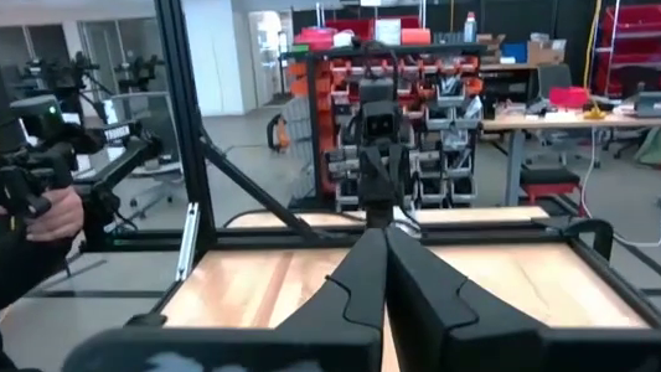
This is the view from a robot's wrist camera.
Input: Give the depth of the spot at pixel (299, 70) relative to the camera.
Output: The spot at pixel (299, 70) sits about 2.61 m away.
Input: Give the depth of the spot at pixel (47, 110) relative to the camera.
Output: The spot at pixel (47, 110) sits about 0.71 m away.
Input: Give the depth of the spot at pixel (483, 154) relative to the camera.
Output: The spot at pixel (483, 154) sits about 3.88 m away.
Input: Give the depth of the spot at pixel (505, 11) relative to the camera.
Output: The spot at pixel (505, 11) sits about 3.52 m away.
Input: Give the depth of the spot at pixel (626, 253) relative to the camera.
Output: The spot at pixel (626, 253) sits about 2.34 m away.
